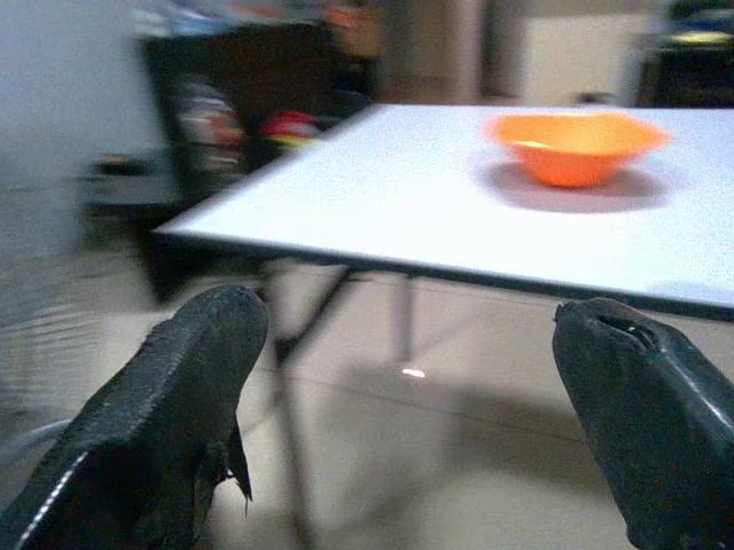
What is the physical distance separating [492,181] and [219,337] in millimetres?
513

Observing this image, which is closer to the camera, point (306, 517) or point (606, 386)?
point (606, 386)

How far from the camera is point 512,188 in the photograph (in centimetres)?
52.6

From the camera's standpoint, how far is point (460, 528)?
81.8 centimetres

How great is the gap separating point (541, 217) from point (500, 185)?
93 millimetres

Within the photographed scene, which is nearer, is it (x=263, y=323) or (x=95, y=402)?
(x=95, y=402)

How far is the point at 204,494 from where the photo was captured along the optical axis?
70mm

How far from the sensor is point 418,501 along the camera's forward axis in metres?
0.866

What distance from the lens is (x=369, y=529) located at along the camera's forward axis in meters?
0.836

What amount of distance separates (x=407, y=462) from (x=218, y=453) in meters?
0.934

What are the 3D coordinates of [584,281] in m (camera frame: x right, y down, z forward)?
(0.165, 0.006, 0.360)

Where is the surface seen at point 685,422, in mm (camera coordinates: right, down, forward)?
(43, 20, 64)

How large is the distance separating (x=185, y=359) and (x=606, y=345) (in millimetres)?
69

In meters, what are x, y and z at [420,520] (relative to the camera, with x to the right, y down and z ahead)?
(0.089, 0.444, 0.838)

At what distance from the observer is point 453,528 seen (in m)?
0.820

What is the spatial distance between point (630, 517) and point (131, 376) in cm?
8.1

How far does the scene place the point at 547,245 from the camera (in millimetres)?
415

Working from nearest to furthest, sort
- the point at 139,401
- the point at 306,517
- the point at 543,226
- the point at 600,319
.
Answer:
the point at 139,401
the point at 600,319
the point at 543,226
the point at 306,517

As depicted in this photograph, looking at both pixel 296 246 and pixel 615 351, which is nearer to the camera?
pixel 615 351

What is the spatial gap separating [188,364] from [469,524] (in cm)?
88.9

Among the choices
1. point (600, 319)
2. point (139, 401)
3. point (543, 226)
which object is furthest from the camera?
point (543, 226)

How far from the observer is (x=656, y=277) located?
1.164 ft

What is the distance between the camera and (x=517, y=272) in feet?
1.253
